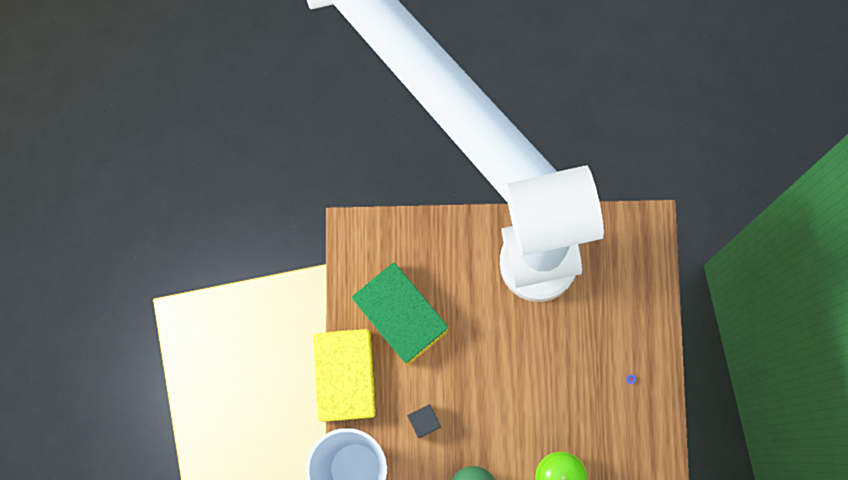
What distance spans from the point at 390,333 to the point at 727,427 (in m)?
1.079

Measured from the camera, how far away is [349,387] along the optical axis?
4.819 feet

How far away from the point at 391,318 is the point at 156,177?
1134 mm

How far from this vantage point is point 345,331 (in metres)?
1.482

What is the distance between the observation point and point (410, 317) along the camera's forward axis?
147.7 centimetres

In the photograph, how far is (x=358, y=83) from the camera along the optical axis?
8.154 ft

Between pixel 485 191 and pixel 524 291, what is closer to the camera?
pixel 524 291

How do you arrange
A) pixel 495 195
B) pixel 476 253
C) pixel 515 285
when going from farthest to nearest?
pixel 495 195 > pixel 476 253 > pixel 515 285

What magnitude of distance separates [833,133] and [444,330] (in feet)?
4.146

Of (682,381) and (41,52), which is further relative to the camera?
(41,52)

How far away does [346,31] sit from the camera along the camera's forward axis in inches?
98.67

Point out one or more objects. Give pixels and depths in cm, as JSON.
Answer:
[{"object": "block", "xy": [424, 421], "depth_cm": 145.9}]

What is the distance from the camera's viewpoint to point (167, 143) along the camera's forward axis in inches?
97.81

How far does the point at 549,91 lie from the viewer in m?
2.462

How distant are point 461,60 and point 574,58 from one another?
0.742ft

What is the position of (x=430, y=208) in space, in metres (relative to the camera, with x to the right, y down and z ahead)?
(0.008, -0.039, 1.534)

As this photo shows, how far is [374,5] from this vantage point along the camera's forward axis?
130.8 cm

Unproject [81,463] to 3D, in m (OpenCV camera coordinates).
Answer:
(-0.661, 0.431, 2.381)
